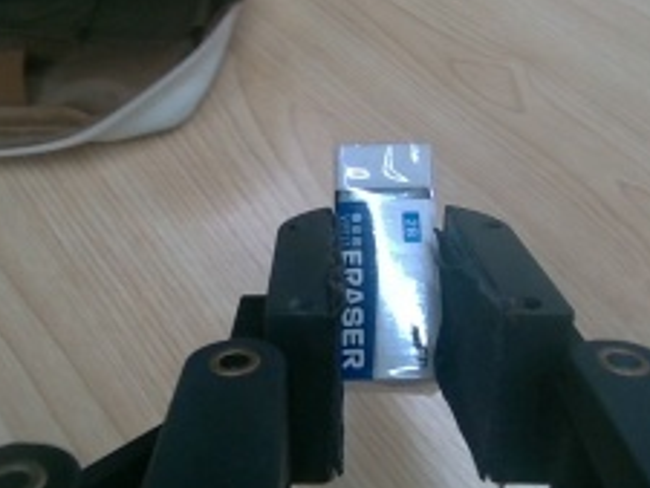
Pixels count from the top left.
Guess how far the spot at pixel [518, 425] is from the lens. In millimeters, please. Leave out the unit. 73
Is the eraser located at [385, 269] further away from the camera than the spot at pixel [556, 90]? no
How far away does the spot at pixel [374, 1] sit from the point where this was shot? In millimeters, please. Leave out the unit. 227
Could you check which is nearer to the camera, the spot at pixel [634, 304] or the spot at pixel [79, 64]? spot at pixel [634, 304]
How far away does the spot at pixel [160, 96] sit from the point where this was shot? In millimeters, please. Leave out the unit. 195
